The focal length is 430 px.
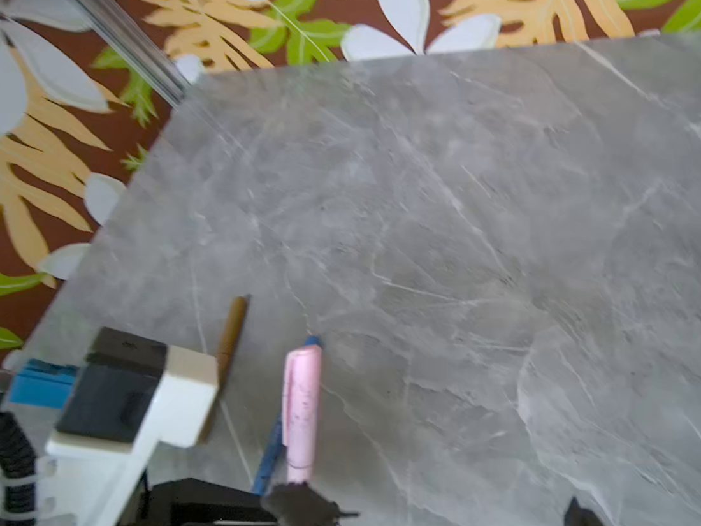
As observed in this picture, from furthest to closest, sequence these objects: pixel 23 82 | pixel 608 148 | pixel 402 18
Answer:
pixel 23 82
pixel 402 18
pixel 608 148

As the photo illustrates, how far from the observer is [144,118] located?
2.732 feet

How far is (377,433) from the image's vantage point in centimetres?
34.6

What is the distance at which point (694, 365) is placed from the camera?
245 mm

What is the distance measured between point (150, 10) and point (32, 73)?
0.175m

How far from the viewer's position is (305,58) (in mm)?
666

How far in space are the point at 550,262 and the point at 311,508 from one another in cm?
30.4

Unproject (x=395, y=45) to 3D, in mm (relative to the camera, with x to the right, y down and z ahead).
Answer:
(64, -259, 568)

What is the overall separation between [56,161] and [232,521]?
67.4 cm

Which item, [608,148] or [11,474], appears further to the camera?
[608,148]

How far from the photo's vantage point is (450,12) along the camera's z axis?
0.492m

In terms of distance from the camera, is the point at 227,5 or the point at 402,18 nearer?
the point at 402,18

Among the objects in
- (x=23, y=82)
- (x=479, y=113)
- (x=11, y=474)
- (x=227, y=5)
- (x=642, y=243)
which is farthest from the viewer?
(x=23, y=82)

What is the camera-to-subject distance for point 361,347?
0.393 meters

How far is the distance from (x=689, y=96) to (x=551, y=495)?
0.344 metres

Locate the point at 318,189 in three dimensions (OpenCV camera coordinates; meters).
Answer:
(-0.031, -0.078, 0.525)

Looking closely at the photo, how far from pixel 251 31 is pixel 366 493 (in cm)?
59.9

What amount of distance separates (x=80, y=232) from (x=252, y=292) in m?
0.410

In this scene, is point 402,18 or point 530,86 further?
point 402,18

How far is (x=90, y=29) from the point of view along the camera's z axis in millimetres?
763

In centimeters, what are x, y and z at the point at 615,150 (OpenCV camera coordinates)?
(23.9, -9.6, 35.1)

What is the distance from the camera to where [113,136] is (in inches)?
31.41

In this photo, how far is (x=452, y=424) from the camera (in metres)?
0.316
